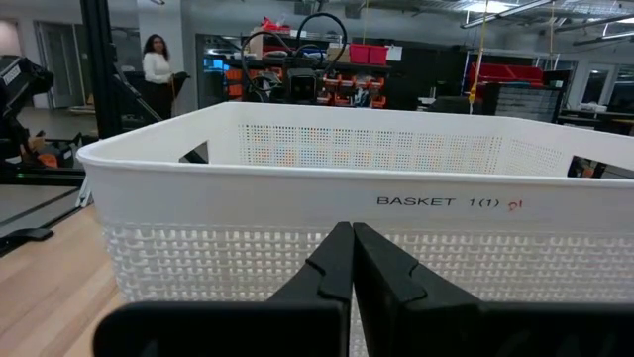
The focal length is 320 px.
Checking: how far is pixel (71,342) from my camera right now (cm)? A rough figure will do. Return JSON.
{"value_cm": 30}

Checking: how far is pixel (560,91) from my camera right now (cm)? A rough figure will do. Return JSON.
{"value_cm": 211}

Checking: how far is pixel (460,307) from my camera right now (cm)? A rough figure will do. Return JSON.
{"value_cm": 4}

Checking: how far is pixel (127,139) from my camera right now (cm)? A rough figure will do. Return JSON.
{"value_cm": 14}

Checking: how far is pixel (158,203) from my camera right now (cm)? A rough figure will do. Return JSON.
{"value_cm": 11}

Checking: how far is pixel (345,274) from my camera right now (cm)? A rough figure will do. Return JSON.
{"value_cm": 7}

